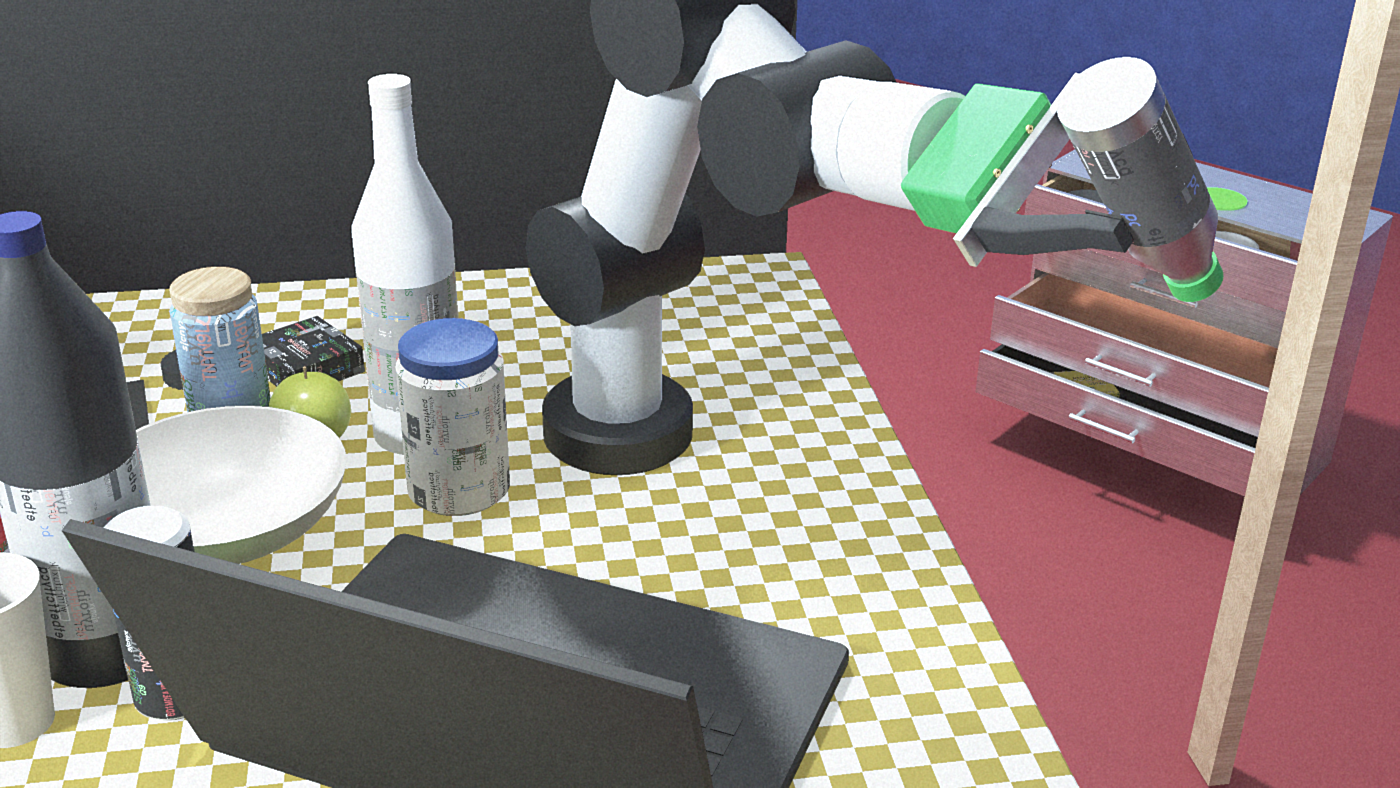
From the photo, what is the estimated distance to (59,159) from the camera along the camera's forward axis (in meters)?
1.568

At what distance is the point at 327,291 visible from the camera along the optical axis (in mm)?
1532

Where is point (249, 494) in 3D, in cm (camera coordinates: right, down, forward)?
(-34.7, 7.7, 122.0)

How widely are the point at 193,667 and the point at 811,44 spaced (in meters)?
4.257

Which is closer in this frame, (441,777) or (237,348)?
(441,777)

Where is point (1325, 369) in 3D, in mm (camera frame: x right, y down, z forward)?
(737, -29, 1865)

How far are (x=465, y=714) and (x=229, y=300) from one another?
1.720ft

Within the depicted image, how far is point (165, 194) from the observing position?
1.604 meters

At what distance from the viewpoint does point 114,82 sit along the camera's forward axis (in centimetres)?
154.0

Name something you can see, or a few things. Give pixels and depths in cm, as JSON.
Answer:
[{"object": "bowl", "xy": [242, 476], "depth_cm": 123.4}, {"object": "laptop", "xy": [462, 684], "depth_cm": 78.5}]

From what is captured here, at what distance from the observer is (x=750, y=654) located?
105.1 cm

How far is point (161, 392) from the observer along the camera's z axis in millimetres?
1361

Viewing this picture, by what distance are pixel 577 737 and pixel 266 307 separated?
2.751 ft

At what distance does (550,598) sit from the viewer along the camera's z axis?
1100 mm

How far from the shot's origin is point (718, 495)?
1.236 meters

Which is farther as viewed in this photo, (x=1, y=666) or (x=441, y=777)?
(x=1, y=666)

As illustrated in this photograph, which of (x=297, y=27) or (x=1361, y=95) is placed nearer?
(x=297, y=27)

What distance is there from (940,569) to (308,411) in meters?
0.506
